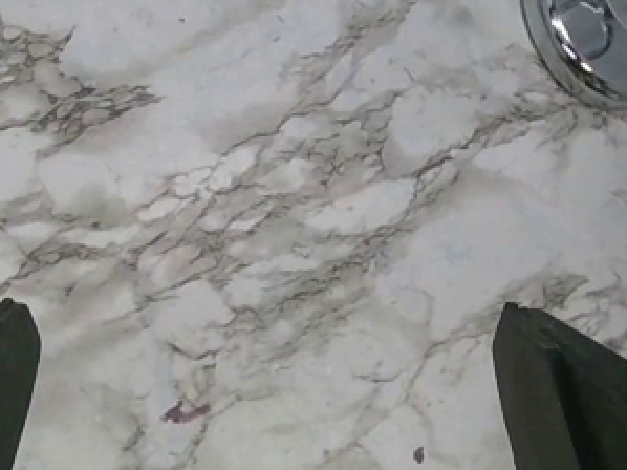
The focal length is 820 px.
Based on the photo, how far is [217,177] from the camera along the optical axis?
458 mm

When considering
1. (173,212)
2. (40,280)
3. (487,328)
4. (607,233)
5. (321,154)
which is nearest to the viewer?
(40,280)

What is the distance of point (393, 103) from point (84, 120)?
187 mm

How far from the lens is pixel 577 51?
0.548 m

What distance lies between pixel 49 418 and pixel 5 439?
29.8 cm

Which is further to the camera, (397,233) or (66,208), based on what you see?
(397,233)

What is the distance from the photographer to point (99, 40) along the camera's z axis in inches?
17.24

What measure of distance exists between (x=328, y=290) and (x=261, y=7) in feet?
0.556

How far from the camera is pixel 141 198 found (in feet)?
1.444

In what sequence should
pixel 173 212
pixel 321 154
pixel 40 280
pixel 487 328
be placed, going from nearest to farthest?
1. pixel 40 280
2. pixel 173 212
3. pixel 321 154
4. pixel 487 328

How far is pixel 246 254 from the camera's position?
461mm

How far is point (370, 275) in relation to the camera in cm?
49.2

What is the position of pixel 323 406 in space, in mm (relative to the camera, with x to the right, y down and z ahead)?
(6, 97, 472)

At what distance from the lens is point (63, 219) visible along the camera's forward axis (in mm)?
423

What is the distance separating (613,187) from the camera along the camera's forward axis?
0.575 meters

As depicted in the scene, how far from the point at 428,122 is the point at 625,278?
0.184m

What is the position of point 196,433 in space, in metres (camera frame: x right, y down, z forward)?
(-0.063, 0.106, 0.441)

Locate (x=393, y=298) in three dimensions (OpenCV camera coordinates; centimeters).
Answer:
(4.8, 3.8, 49.6)

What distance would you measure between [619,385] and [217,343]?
1.185 feet

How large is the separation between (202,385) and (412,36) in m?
0.250

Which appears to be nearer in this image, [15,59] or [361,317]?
[15,59]

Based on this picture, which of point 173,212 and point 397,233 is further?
point 397,233

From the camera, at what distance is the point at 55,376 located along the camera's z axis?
0.414m
